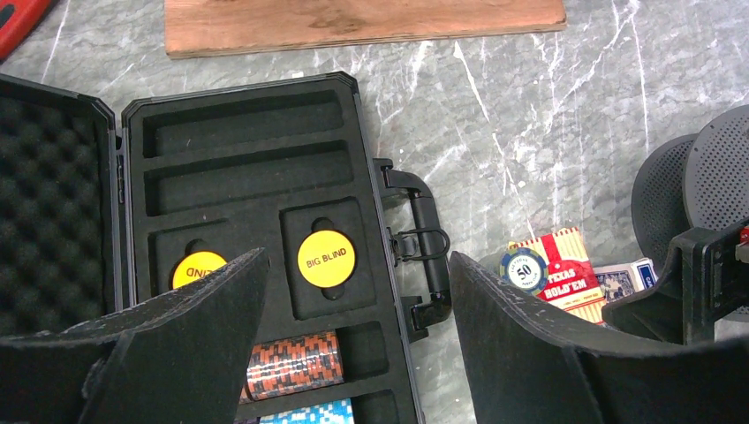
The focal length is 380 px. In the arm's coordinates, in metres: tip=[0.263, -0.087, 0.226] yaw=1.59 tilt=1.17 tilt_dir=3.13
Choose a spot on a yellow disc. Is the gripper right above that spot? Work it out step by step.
Yellow disc: pixel (326, 258)
Going straight down, the gripper lands at: (351, 293)
Error right in the image ≈ -0.022 m
Error up in the image ≈ 0.028 m
Image right, in the arm's axes = (cos(yaw), sin(yaw)) = (cos(1.59), sin(1.59)) = (-0.019, 1.000)
Image up, in the arm's axes = (-sin(yaw), cos(yaw)) = (-1.000, -0.019)
Move = error right × image right + error up × image up = -0.022 × (-0.019, 1.000) + 0.028 × (-1.000, -0.019) = (-0.028, -0.023) m
New position = tip + move = (0.263, -0.087) + (-0.028, -0.023) = (0.235, -0.110) m
Distance to move = √((-0.028)² + (-0.023)²) = 0.036 m
Lined up (within 0.02 m)? 0.036 ≥ 0.02, so no
